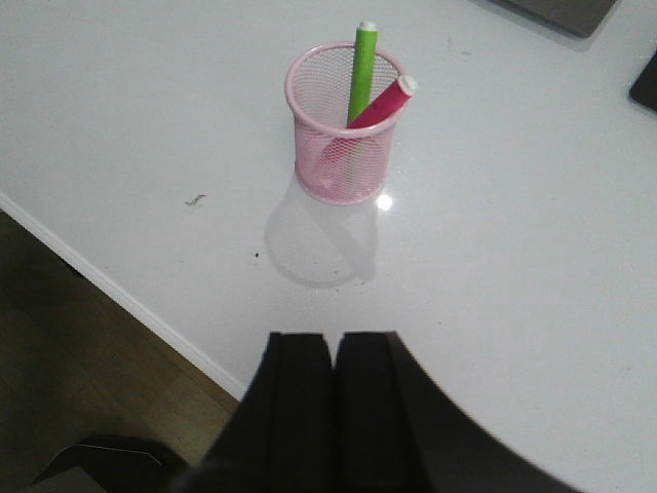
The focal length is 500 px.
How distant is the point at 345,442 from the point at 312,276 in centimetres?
31.3

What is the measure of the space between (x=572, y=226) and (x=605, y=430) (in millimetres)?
161

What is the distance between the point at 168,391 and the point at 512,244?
0.927 meters

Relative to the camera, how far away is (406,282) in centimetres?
39.6

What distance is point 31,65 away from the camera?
1.636 feet

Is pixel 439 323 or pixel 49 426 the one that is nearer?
pixel 439 323

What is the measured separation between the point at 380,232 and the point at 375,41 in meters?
0.147

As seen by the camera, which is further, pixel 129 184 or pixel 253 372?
pixel 129 184

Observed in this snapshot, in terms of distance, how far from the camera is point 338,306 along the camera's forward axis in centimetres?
38.6

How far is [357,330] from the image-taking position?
379 mm

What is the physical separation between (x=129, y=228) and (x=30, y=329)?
3.137 ft

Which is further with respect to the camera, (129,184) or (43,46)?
(43,46)

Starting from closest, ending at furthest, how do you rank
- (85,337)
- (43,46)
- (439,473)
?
(439,473), (43,46), (85,337)

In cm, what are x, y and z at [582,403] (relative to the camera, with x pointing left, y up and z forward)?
(-18.0, -11.8, 35.6)

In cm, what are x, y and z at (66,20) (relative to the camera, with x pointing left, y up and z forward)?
(26.9, 22.3, 53.0)

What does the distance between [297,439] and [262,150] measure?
39.3 centimetres

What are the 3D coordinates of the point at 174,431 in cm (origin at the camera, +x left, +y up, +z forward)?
(32.1, -41.9, 108.2)

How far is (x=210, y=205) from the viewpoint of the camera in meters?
0.426

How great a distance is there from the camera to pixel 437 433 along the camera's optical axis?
0.080 meters

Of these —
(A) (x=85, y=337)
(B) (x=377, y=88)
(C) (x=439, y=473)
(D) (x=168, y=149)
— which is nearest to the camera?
(C) (x=439, y=473)

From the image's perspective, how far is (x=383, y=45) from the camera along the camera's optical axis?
0.523 m

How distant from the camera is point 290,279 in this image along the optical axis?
39.6cm

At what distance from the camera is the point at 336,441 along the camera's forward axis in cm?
8.4
